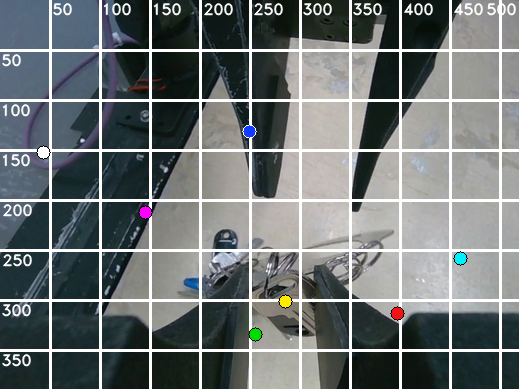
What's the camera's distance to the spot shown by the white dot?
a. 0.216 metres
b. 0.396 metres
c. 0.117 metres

b. 0.396 metres

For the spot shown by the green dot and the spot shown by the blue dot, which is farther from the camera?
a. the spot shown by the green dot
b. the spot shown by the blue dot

a. the spot shown by the green dot

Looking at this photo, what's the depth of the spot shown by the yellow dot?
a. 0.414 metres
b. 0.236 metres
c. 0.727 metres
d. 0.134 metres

d. 0.134 metres

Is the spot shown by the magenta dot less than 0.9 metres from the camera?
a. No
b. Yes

b. Yes

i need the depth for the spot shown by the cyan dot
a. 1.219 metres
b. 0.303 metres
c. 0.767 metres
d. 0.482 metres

b. 0.303 metres

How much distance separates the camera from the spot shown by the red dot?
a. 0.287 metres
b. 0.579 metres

a. 0.287 metres

